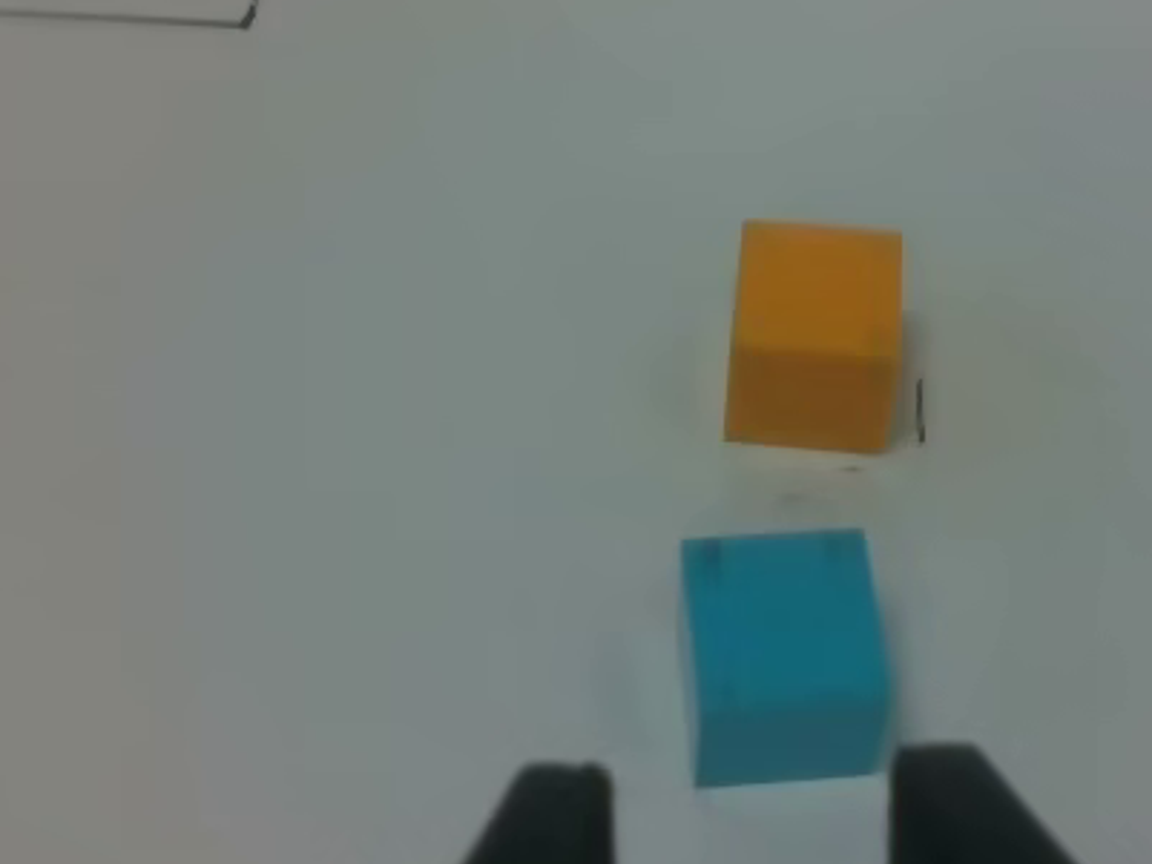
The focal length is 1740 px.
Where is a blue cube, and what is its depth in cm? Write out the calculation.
Position in the image: (782, 630)
Opposite edges: (779, 536), (796, 780)
Size in pixels = sqrt((796 - 779)^2 + (780 - 536)^2) = 245 px
Actual size: about 5.2 cm
Distance = focal length * actual size / size in pixels = 1740 * 5.2 / 245 = 36.9 cm
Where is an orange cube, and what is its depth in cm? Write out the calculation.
Position in the image: (817, 343)
Opposite edges: (809, 445), (826, 228)
Size in pixels = sqrt((826 - 809)^2 + (445 - 228)^2) = 218 px
Actual size: about 5.3 cm
Distance = focal length * actual size / size in pixels = 1740 * 5.3 / 218 = 42.3 cm
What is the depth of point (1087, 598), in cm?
40.9
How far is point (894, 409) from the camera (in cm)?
44.2
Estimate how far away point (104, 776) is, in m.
0.37
